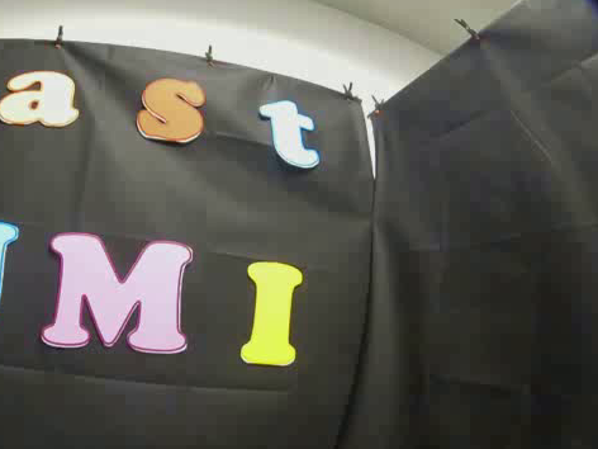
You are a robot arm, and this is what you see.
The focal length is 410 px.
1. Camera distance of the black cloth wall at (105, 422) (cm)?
75.6
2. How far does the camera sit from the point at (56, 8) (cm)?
107.7
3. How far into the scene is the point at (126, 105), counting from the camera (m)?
1.053
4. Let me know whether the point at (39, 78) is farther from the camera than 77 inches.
no
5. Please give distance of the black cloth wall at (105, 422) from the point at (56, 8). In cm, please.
148.3
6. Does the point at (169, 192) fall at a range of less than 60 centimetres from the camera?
no
